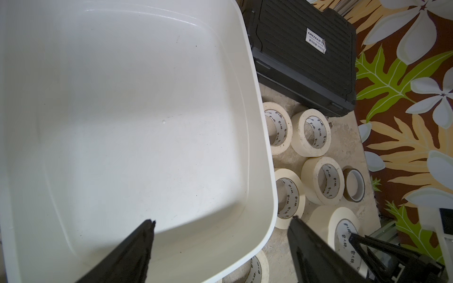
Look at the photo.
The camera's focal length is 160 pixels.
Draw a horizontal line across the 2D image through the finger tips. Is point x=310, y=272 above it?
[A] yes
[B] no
B
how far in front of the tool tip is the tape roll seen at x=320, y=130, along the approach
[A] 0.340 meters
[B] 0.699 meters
A
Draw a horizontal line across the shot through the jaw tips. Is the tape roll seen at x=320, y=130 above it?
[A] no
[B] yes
B
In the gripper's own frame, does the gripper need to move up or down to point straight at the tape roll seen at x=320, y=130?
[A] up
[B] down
B
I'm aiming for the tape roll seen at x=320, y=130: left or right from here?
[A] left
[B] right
B
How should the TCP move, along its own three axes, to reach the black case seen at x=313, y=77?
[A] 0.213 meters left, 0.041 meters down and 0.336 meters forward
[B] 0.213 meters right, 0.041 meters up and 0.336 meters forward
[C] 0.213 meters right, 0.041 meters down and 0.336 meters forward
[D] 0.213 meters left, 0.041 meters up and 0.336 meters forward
B
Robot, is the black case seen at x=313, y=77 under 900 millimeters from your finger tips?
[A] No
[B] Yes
B
